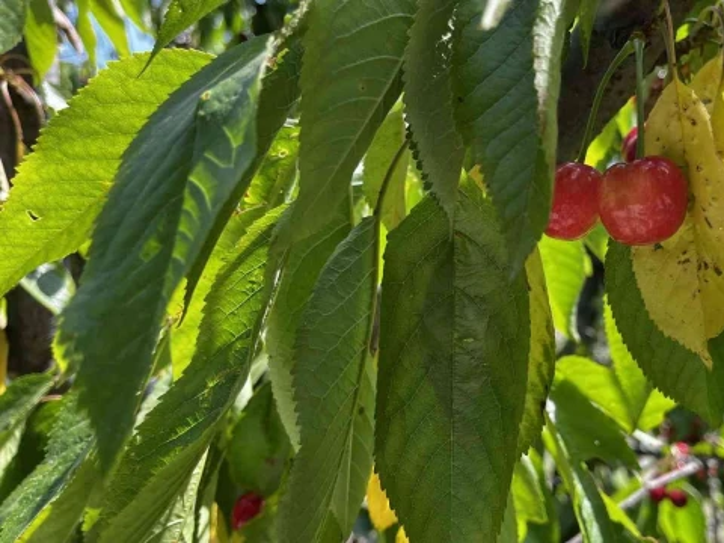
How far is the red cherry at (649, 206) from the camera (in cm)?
29.4
